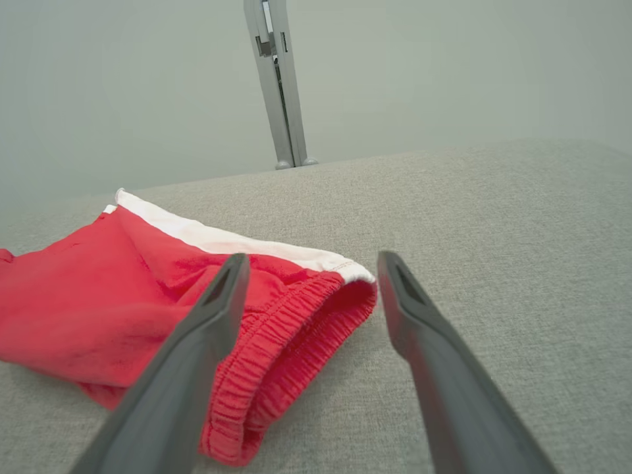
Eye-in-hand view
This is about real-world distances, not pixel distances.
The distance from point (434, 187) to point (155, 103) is 645 millimeters.
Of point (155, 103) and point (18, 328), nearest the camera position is point (18, 328).
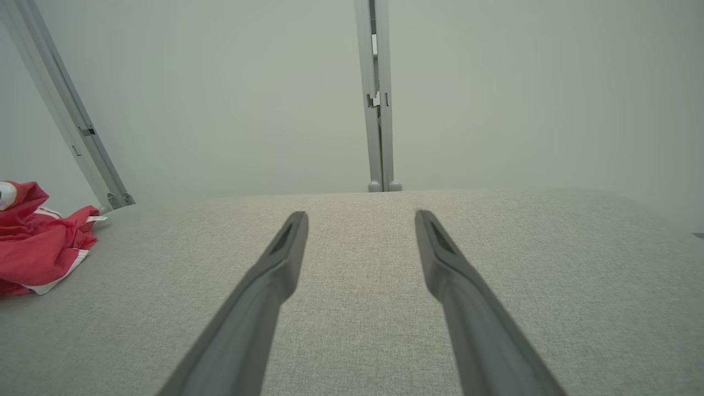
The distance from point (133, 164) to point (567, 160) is 1408 millimeters.
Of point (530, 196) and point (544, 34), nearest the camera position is point (530, 196).
